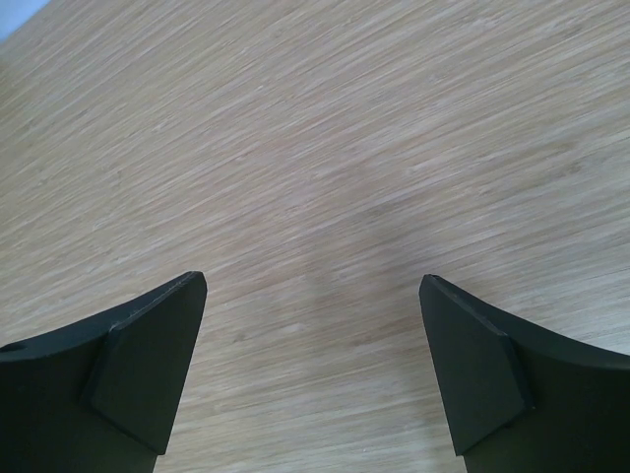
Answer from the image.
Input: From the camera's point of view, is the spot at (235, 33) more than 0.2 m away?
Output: Yes.
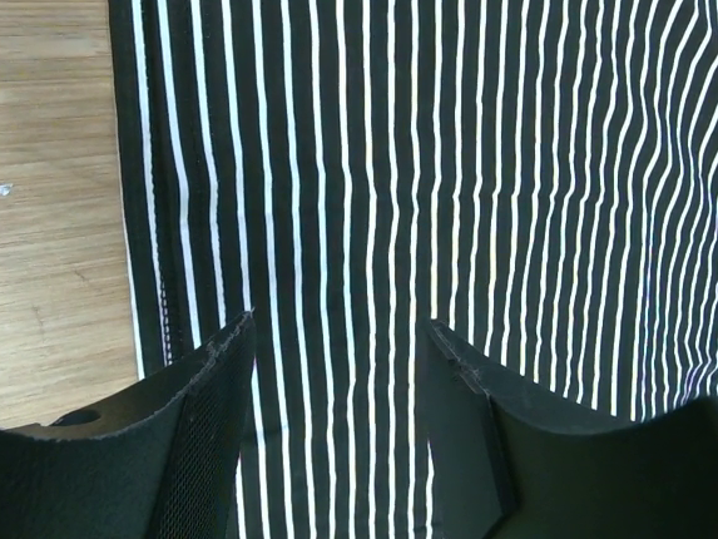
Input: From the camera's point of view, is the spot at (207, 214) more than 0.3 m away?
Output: No.
